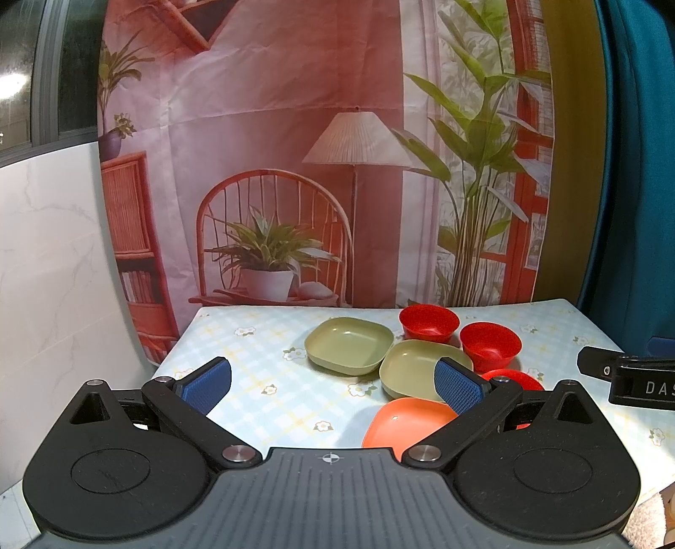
Query: If you stretched a string from the spot at [81, 178] straight to the spot at [244, 327], how long would it be? Reply in plain English.
Result: The distance is about 69.4 cm.
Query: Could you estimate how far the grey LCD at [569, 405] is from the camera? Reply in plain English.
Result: I can't tell, because I don't see any grey LCD.
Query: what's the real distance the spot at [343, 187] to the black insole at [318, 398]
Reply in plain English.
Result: This image doesn't seem to have a black insole in it.
Query: Give me the range from the camera to the spot at [333, 218]. Reply in plain English.
Result: Looks like 69.2 cm.
Query: Depth reading at the green plates at [349, 344]? Reply in plain English.
Result: I'd estimate 57.8 cm.
